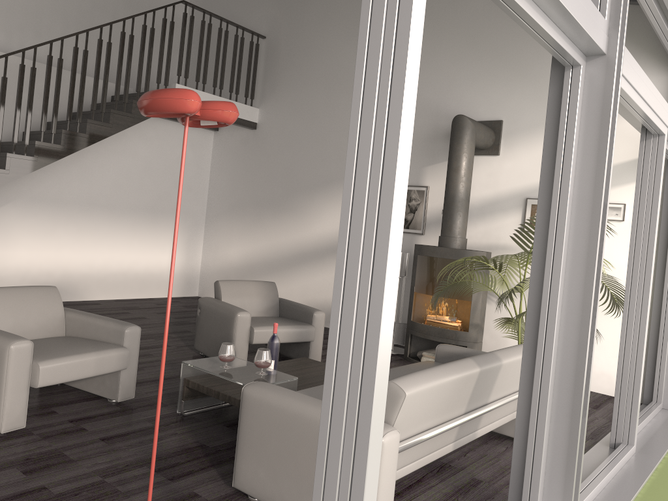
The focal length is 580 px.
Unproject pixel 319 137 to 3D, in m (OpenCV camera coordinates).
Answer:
(-0.19, -1.24, 7.94)

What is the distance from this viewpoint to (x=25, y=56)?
26.2 feet

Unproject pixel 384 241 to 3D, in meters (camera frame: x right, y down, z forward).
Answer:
(0.12, 0.03, 1.35)

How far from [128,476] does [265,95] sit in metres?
6.63

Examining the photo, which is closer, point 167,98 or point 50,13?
point 167,98

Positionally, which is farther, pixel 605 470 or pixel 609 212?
pixel 609 212

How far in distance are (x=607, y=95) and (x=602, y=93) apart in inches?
1.0

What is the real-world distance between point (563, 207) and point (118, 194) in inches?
271

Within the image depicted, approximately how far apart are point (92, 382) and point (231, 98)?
526cm

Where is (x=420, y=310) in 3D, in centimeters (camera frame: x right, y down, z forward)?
(95, 90, 632)

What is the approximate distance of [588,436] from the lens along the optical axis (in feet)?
13.8

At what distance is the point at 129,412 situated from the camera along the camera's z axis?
3759mm

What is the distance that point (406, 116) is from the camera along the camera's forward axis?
53.4 inches

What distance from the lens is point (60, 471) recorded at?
2844 millimetres

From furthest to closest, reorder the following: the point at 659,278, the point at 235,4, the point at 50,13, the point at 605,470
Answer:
the point at 235,4, the point at 50,13, the point at 659,278, the point at 605,470

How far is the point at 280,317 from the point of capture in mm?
5706

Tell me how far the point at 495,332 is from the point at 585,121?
399cm

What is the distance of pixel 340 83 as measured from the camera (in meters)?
7.77

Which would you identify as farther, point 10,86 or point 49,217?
point 49,217

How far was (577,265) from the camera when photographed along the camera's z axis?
2607mm

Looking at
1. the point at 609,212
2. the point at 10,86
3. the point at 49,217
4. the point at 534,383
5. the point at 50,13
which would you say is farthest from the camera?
the point at 50,13

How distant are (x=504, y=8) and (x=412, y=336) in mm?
4709

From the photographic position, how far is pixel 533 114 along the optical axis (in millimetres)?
6105
